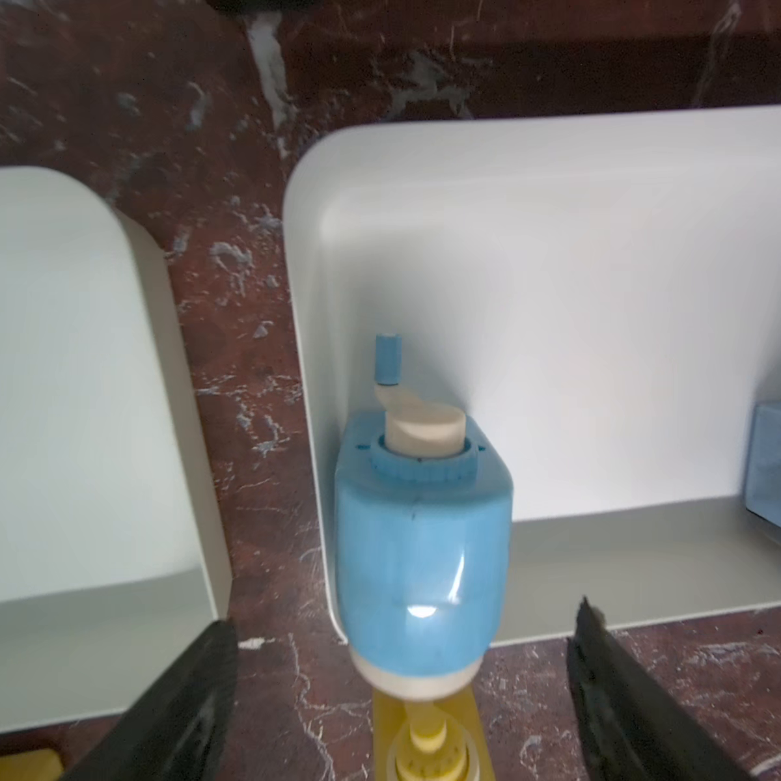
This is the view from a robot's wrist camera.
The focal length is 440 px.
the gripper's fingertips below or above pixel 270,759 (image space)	above
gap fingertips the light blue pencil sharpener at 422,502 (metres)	0.033
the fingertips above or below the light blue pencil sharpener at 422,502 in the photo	below
